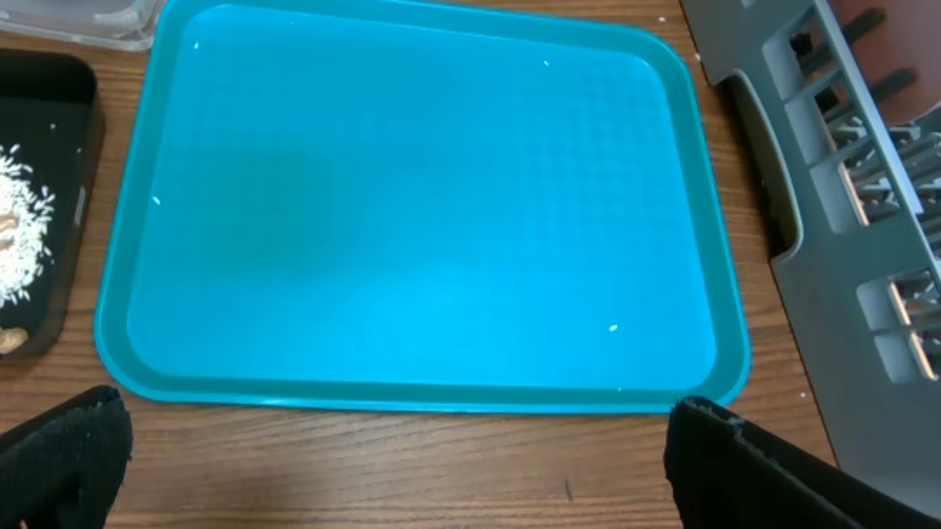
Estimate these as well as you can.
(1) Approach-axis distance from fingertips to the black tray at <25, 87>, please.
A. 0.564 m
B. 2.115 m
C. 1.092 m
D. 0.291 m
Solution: D
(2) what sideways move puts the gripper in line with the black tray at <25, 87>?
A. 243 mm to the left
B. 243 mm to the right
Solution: A
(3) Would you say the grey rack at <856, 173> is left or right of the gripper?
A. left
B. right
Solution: B
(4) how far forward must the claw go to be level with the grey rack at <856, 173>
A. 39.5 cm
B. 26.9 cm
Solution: B
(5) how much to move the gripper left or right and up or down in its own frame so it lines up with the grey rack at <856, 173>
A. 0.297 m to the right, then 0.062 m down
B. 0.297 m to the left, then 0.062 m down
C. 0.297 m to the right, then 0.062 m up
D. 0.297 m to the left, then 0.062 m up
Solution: A
